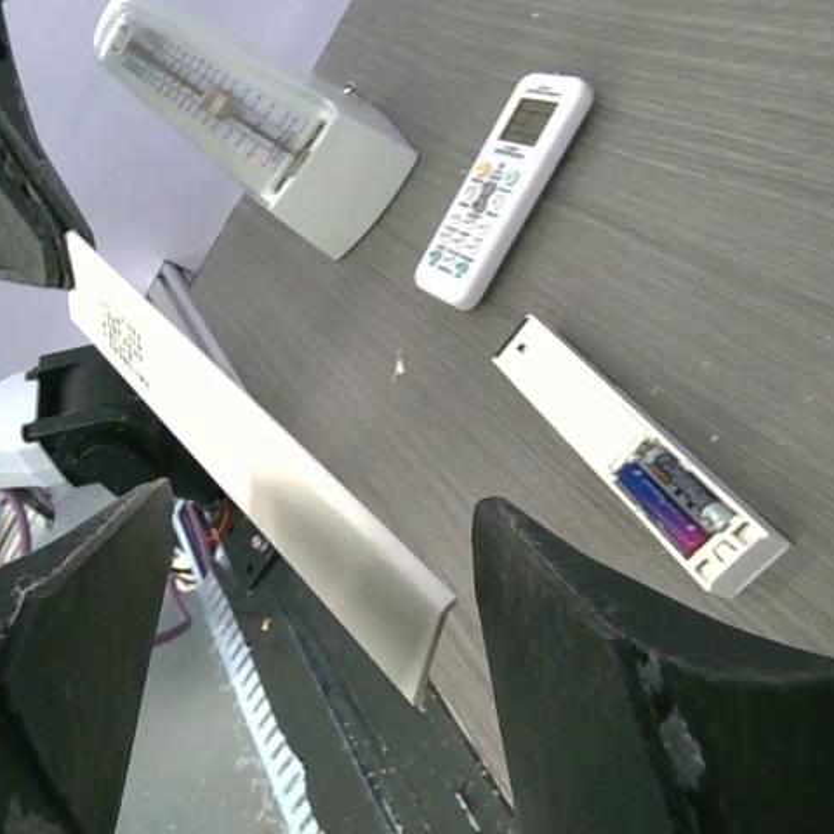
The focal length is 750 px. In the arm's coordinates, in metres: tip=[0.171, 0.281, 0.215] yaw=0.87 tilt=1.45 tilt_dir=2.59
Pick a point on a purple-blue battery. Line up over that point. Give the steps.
Purple-blue battery: pixel (645, 490)
Where the gripper would land: (319, 504)
Error right in the picture ≈ -0.016 m (measured parallel to the ground, though from here the point appears right of the landing spot)
Error up in the picture ≈ 0.058 m
Picture right, in the arm's axes = (cos(yaw), sin(yaw)) = (cos(0.87), sin(0.87)) = (0.645, 0.764)
Picture up, in the arm's axes = (-sin(yaw), cos(yaw)) = (-0.764, 0.645)
Move = error right · picture right + error up · picture up = -0.016 · (0.645, 0.764) + 0.058 · (-0.764, 0.645) = (-0.055, 0.025) m
Goal = tip + move = (0.171, 0.281) + (-0.055, 0.025) = (0.116, 0.306) m
Distance to move = √((-0.055)² + 0.025²) = 0.060 m
Already lined up (within 0.02 m)? 0.060 ≥ 0.02, so no
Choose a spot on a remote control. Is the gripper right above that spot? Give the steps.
Remote control: pixel (548, 108)
Where the gripper would land: (319, 504)
Error right in the picture ≈ -0.021 m (measured parallel to the ground, though from here the point appears right of the landing spot)
Error up in the picture ≈ 0.273 m
Picture right, in the arm's axes = (cos(yaw), sin(yaw)) = (cos(0.87), sin(0.87)) = (0.645, 0.764)
Picture up, in the arm's axes = (-sin(yaw), cos(yaw)) = (-0.764, 0.645)
Move = error right · picture right + error up · picture up = -0.021 · (0.645, 0.764) + 0.273 · (-0.764, 0.645) = (-0.222, 0.160) m
Goal = tip + move = (0.171, 0.281) + (-0.222, 0.160) = (-0.051, 0.441) m
Distance to move = √((-0.222)² + 0.160²) = 0.274 m
Lined up (within 0.02 m)? 0.274 ≥ 0.02, so no
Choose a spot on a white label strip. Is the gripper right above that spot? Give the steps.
White label strip: pixel (374, 582)
Where the gripper would land: (319, 504)
Error right in the picture ≈ 0.017 m
Error up in the picture ≈ -0.020 m
Picture right, in the arm's axes = (cos(yaw), sin(yaw)) = (cos(0.87), sin(0.87)) = (0.645, 0.764)
Picture up, in the arm's axes = (-sin(yaw), cos(yaw)) = (-0.764, 0.645)
Move = error right · picture right + error up · picture up = 0.017 · (0.645, 0.764) + (-0.020) · (-0.764, 0.645) = (0.026, 0.000) m
Goal = tip + move = (0.171, 0.281) + (0.026, 0.000) = (0.197, 0.281) m
Distance to move = √(0.026² + 0.000²) = 0.026 m
Lined up (within 0.02 m)? 0.026 ≥ 0.02, so no
